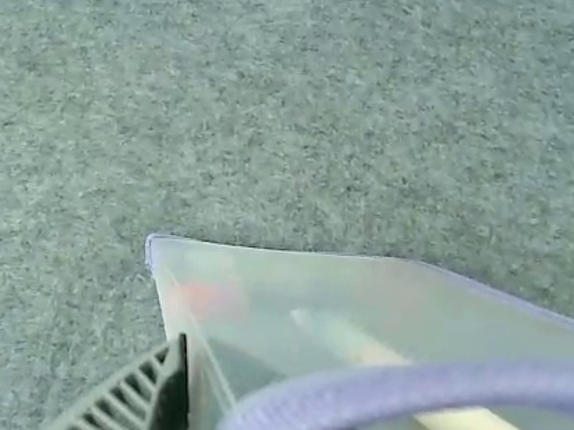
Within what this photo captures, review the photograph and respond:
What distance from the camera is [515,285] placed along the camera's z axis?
31.3cm

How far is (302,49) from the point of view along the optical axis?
356mm

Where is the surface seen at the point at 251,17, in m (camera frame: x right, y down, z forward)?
(-0.021, -0.111, 0.360)

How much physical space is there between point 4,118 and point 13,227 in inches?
2.40

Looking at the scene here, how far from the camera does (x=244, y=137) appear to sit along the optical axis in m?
0.326

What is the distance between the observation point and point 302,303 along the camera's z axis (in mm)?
270

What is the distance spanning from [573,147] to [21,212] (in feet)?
0.951

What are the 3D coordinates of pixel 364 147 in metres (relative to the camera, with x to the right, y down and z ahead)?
(0.040, -0.035, 0.335)

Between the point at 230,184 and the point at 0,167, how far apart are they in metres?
0.112

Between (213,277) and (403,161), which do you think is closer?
(213,277)

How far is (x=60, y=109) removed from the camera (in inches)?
12.42

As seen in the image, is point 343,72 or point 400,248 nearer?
point 400,248

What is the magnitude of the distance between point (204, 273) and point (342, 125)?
0.119 metres

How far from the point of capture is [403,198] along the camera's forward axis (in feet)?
1.066

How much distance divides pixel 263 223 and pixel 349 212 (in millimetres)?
44

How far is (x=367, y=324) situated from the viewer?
0.269m

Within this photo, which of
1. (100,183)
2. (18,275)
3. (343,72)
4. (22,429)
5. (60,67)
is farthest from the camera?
(343,72)

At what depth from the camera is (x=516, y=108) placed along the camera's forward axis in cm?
36.1

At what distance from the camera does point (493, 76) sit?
36.8cm

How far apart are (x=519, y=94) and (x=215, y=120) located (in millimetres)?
172

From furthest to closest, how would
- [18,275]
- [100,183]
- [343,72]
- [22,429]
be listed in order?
[343,72]
[100,183]
[18,275]
[22,429]

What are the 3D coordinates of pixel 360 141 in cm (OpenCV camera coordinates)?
(3.8, -3.8, 33.6)

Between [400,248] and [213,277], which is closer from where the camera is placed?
[213,277]
